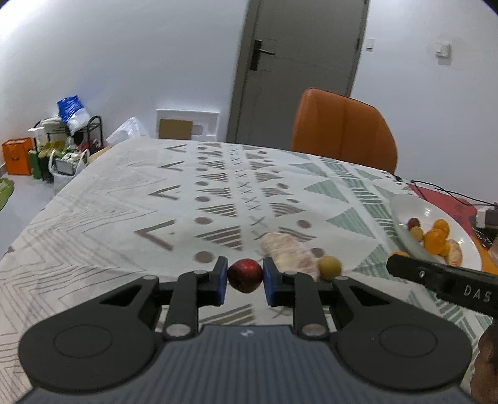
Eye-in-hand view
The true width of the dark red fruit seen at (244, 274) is 0.020 m.
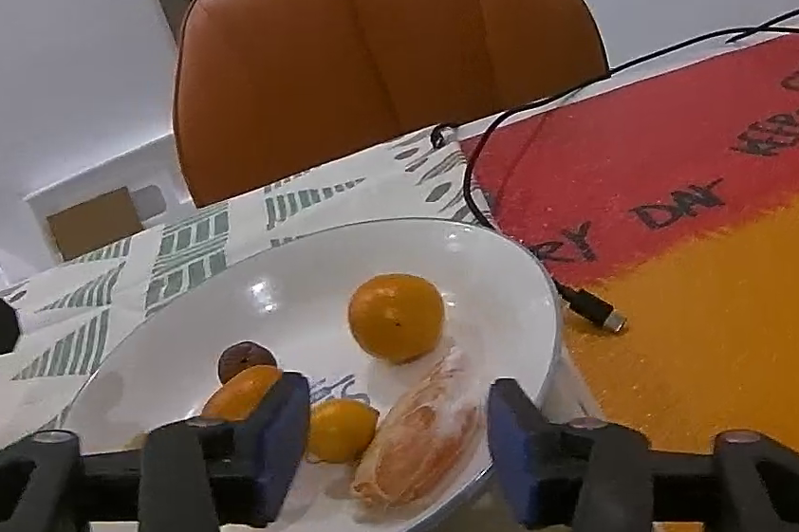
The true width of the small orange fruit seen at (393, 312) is 0.037 m.
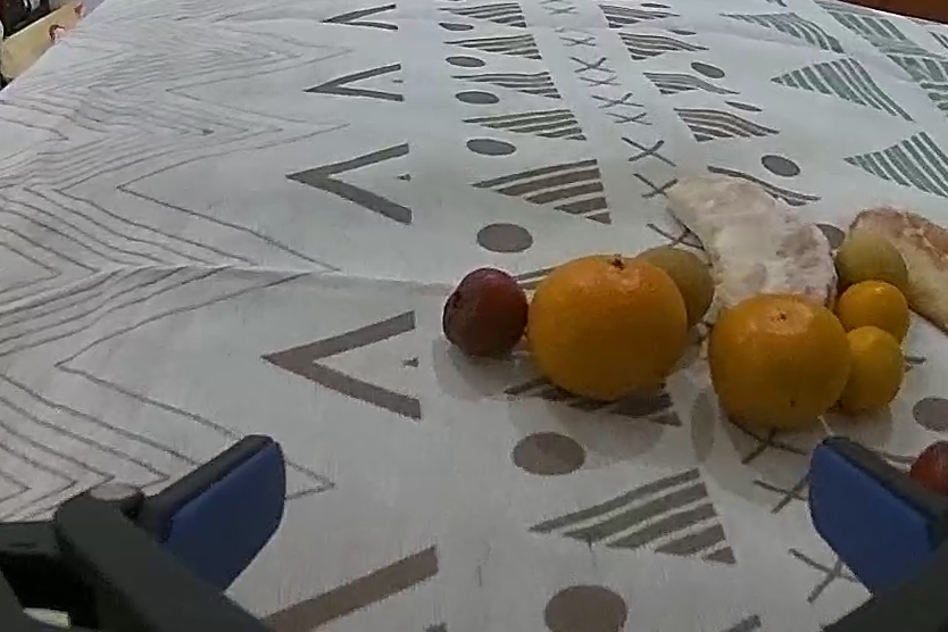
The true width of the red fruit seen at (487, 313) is 0.022 m.
